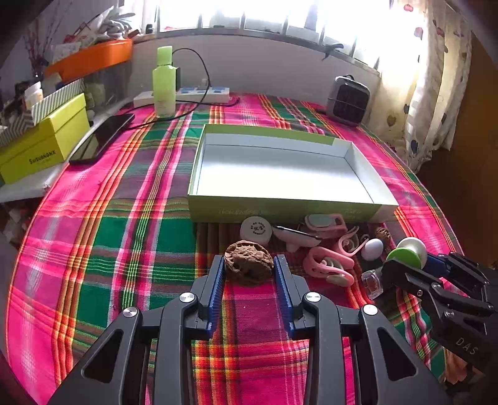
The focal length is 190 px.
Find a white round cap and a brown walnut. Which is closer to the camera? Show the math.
White round cap: pixel (256, 229), depth ≈ 16.0 cm
Brown walnut: pixel (249, 262), depth ≈ 10.4 cm
Comparison: 10.4 < 16.0
Closer to the camera: brown walnut
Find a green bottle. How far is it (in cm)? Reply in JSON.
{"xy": [164, 83], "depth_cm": 28.3}
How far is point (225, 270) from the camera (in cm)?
10.9
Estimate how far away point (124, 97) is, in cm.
45.9
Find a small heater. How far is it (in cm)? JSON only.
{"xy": [350, 99], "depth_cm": 39.1}
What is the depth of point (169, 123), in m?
0.31
